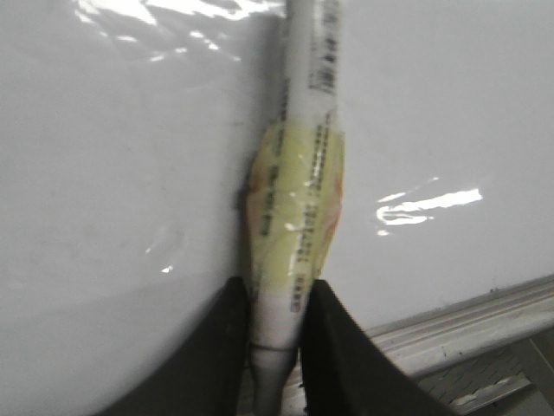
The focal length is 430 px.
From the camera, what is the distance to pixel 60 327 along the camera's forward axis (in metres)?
0.11

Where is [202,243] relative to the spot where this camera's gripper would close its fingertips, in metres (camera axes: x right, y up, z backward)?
(-0.021, 0.018, -0.009)

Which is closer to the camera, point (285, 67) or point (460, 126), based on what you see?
point (285, 67)

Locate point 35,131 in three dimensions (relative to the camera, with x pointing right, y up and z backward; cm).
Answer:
(-6.2, 1.5, -11.0)

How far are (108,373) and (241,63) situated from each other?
0.10m

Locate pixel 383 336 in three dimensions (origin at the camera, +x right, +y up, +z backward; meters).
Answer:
(0.036, -0.049, -0.145)

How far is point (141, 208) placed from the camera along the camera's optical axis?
0.12m

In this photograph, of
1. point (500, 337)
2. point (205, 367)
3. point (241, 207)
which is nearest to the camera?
point (205, 367)

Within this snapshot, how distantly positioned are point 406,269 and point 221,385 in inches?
3.78

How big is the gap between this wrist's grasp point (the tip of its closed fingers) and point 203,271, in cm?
2.5

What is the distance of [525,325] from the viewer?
0.524 ft

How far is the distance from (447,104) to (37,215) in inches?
5.42

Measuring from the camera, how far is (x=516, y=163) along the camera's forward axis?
0.17 metres

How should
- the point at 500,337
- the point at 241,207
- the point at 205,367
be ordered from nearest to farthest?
the point at 205,367 → the point at 241,207 → the point at 500,337

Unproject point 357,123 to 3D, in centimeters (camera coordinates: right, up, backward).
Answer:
(2.7, 2.3, -14.4)

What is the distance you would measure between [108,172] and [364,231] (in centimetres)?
8.3

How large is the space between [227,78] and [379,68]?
0.06m

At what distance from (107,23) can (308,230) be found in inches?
3.06

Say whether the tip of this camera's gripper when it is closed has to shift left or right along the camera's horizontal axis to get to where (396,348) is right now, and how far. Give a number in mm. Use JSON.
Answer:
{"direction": "right", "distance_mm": 41}

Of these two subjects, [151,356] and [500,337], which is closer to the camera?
[151,356]

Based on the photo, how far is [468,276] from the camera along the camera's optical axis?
159 millimetres

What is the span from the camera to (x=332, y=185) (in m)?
0.10

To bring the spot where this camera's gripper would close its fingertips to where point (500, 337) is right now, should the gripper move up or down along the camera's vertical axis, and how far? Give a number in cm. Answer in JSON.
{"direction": "down", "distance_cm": 2.0}

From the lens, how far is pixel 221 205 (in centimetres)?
12.7

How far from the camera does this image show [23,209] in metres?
0.11

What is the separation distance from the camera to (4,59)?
0.354ft

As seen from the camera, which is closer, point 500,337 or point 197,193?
point 197,193
